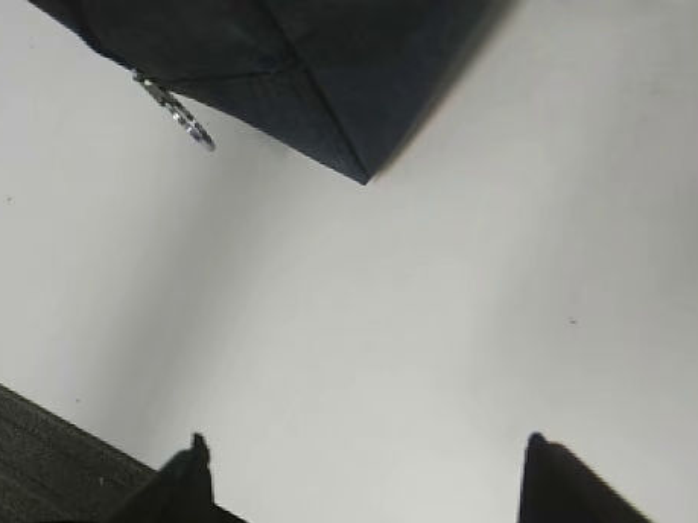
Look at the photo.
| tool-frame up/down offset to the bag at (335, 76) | 0.048 metres up |
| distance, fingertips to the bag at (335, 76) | 0.181 metres |
